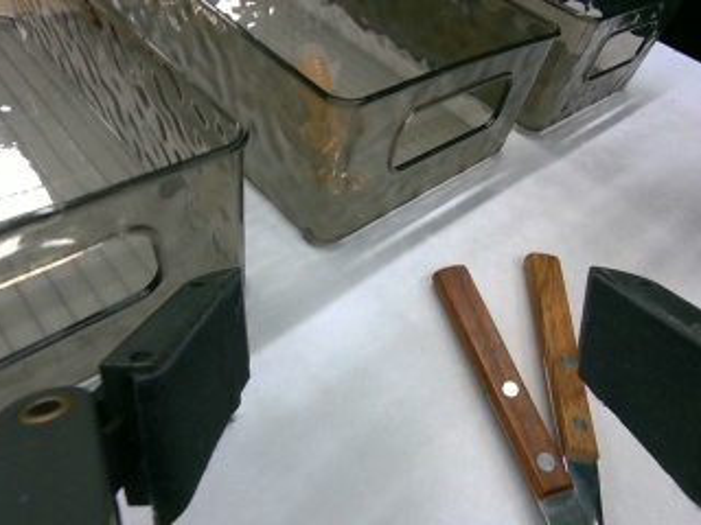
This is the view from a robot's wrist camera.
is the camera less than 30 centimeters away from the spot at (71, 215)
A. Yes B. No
A. Yes
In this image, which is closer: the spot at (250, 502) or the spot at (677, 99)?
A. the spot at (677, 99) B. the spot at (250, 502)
B. the spot at (250, 502)
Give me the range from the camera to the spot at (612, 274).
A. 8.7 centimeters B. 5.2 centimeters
A. 8.7 centimeters
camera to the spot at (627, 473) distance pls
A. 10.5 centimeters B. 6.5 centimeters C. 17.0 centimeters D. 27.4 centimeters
C. 17.0 centimeters
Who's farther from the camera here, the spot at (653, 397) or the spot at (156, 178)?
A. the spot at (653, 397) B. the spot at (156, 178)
B. the spot at (156, 178)
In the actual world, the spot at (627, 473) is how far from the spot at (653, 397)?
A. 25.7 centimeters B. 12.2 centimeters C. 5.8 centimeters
B. 12.2 centimeters
